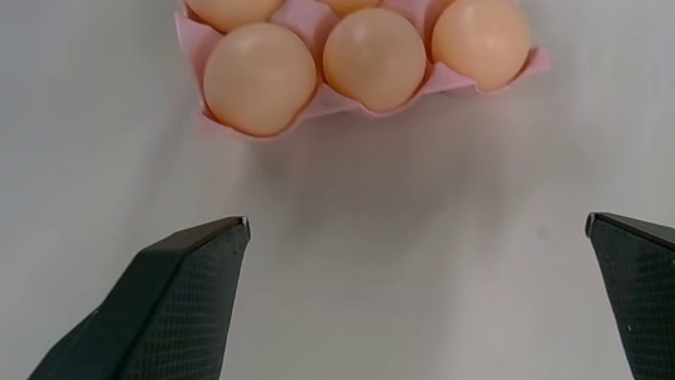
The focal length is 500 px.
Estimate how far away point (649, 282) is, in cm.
8.0
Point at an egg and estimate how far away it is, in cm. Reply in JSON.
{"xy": [374, 59], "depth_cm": 16.7}
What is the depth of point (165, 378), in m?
0.065
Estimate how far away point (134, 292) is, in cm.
6.6
